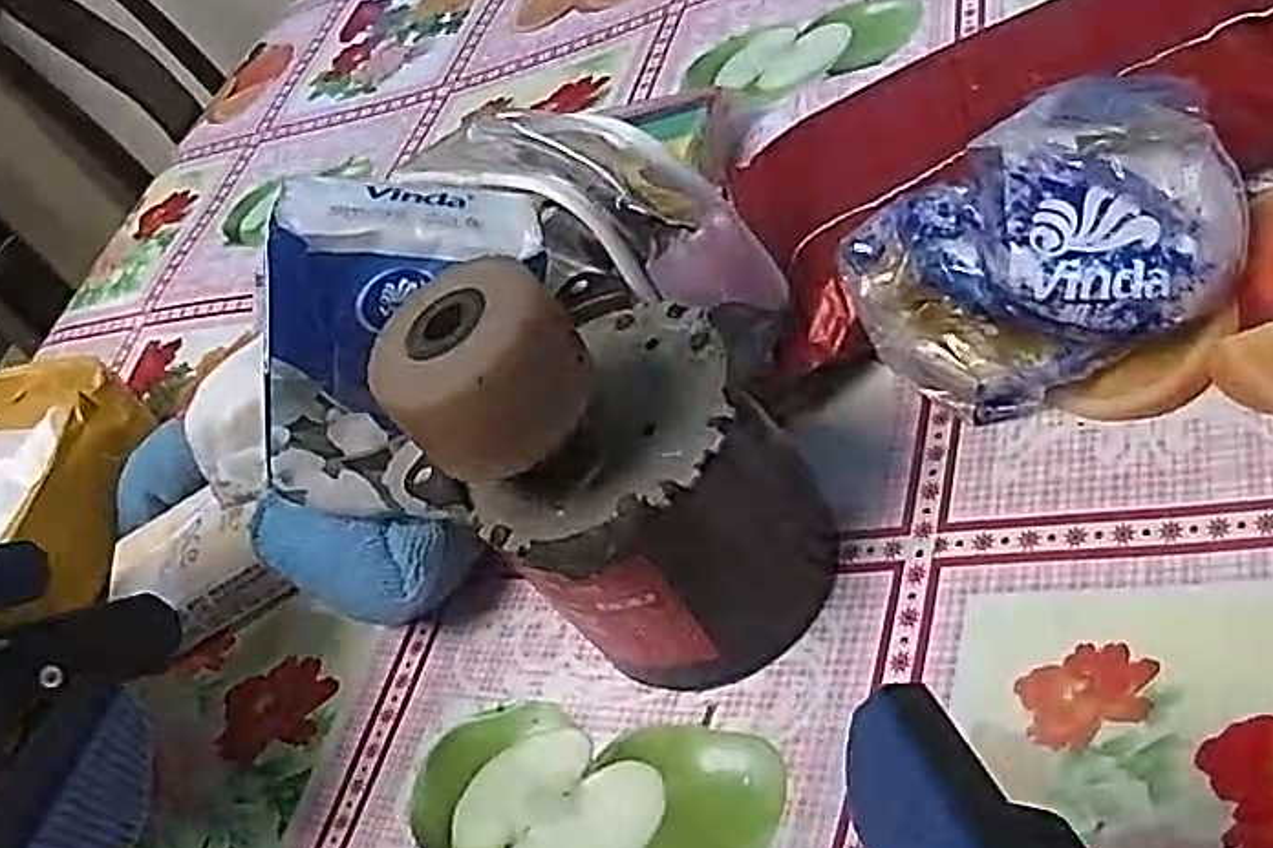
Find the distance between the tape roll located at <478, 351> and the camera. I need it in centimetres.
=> 16.9 cm.
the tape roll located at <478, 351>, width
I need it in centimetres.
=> 3.5 cm.
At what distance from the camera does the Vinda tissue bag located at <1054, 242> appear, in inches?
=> 7.4 in.
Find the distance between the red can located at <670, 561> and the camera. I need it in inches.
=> 7.3 in.
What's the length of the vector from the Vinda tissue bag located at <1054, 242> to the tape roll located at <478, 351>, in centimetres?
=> 11.0 cm.
